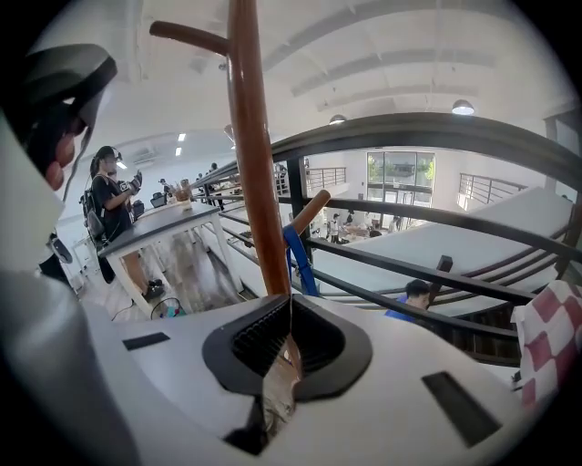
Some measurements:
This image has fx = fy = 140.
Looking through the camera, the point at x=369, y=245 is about 1.80 metres away.
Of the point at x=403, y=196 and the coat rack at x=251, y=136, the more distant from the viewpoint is the point at x=403, y=196.
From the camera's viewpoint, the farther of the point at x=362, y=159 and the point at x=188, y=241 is the point at x=362, y=159.
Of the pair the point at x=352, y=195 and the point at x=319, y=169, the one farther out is the point at x=352, y=195.
